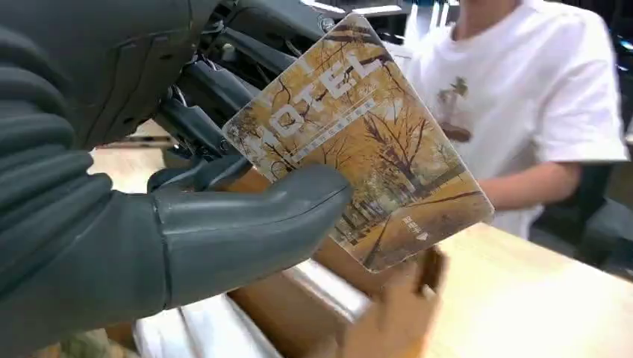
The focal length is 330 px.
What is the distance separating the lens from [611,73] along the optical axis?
0.48m

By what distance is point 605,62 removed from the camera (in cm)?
47.9

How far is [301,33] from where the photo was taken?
0.13 m
